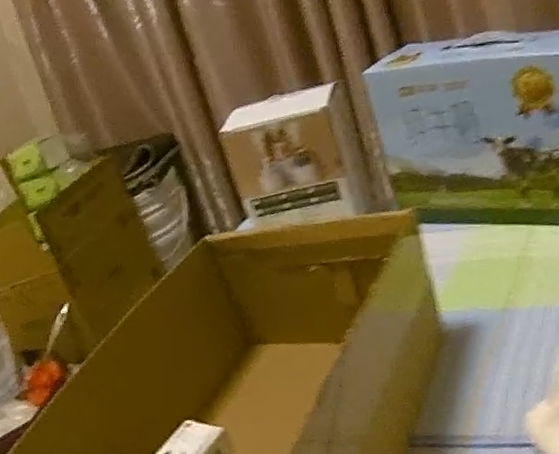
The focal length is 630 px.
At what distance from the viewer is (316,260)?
1.889 feet

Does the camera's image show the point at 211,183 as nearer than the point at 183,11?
No

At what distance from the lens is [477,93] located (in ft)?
2.18

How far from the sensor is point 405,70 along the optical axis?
70.6 cm

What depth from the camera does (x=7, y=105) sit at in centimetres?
203.0

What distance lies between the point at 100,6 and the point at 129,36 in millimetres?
160

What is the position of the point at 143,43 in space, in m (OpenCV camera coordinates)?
(-0.407, -0.540, 1.810)

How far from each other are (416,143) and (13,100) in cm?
173.3

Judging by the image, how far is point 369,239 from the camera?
21.32 inches

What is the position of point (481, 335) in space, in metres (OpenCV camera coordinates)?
(0.179, 0.095, 0.550)

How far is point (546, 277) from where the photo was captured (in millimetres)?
594

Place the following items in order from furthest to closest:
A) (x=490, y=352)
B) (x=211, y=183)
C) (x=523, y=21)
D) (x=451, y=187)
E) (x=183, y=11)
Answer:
(x=211, y=183)
(x=183, y=11)
(x=523, y=21)
(x=451, y=187)
(x=490, y=352)

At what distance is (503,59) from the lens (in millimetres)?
629

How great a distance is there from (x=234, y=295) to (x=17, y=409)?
2.522ft

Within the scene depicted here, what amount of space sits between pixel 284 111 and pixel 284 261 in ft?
0.77

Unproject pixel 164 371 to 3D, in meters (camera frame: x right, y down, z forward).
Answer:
(-0.101, 0.122, 0.544)

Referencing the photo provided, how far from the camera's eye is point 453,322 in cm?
58.0

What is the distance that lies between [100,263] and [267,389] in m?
0.98

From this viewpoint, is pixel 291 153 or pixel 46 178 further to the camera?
pixel 46 178

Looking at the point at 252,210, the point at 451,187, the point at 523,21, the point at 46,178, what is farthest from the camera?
the point at 46,178

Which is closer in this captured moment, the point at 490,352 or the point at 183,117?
the point at 490,352

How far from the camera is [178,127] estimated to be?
6.130ft

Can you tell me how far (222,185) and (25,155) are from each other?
592 mm
